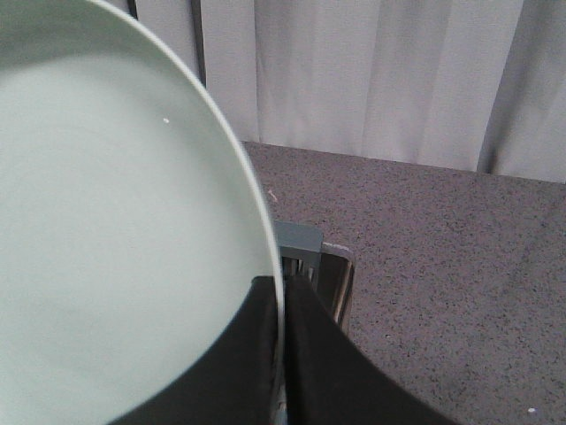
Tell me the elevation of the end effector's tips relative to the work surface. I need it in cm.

To bring its tips level with the work surface, the hand must descend 23.6 cm.

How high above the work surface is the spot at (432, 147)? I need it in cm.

Measured up from the work surface, the spot at (432, 147) is at 2.8 cm.

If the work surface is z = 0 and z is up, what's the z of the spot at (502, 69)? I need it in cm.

The spot at (502, 69) is 13.8 cm above the work surface.

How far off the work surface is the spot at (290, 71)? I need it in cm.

Relative to the work surface, the height of the spot at (290, 71) is 10.7 cm.

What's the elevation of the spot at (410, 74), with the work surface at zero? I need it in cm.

The spot at (410, 74) is 11.9 cm above the work surface.

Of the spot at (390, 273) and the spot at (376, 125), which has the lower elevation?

Of the spot at (390, 273) and the spot at (376, 125), the spot at (390, 273) is lower.

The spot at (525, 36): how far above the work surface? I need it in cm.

The spot at (525, 36) is 16.9 cm above the work surface.

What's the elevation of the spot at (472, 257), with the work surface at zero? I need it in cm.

Measured up from the work surface, the spot at (472, 257) is at 0.0 cm.

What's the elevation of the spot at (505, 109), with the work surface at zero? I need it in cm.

Measured up from the work surface, the spot at (505, 109) is at 8.2 cm.

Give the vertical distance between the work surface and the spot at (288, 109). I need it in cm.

Measured up from the work surface, the spot at (288, 109) is at 5.5 cm.

